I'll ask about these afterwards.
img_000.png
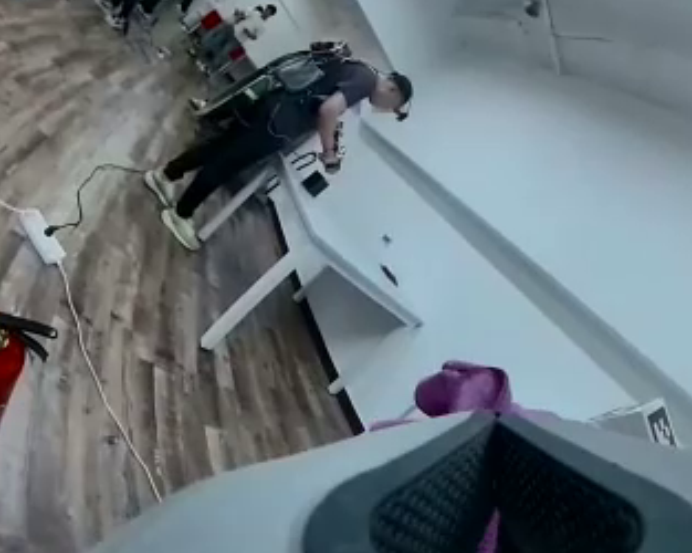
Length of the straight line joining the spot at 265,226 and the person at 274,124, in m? Around 1.78 m.
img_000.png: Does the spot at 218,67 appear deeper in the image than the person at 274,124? yes
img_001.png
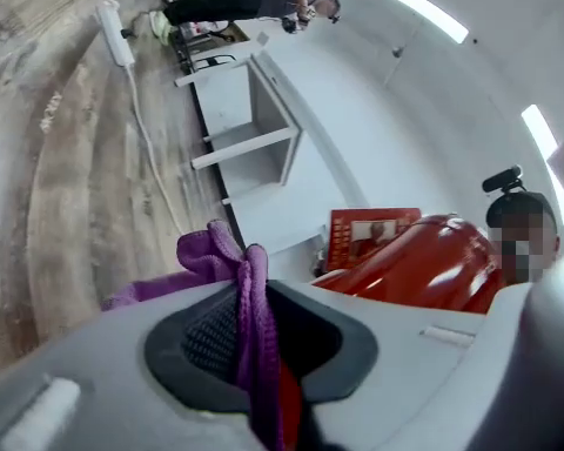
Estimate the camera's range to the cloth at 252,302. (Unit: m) Around 0.10 m.
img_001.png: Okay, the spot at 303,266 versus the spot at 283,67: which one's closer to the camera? The spot at 303,266, it seems.
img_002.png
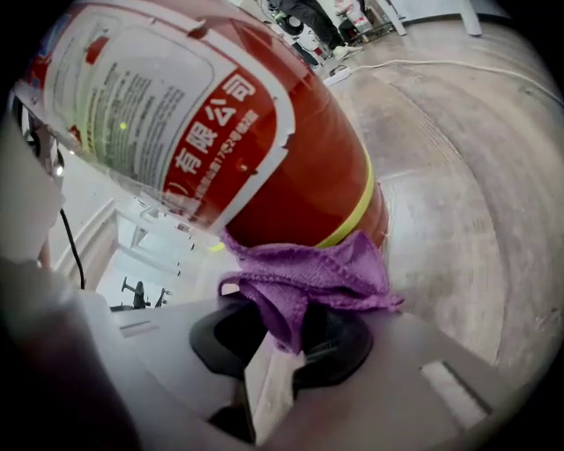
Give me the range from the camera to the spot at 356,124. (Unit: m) Somewhere near 0.19 m.
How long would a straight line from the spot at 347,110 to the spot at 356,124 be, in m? Somewhere around 0.08 m.
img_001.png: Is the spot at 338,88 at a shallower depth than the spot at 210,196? no
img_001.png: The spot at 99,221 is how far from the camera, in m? 0.19 m.
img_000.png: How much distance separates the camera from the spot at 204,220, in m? 2.50 m from the camera.
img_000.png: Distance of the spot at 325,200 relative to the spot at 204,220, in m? Best guess: 1.27 m.
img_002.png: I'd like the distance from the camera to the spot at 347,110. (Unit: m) Its depth is about 0.23 m.
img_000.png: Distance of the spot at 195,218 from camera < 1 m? no
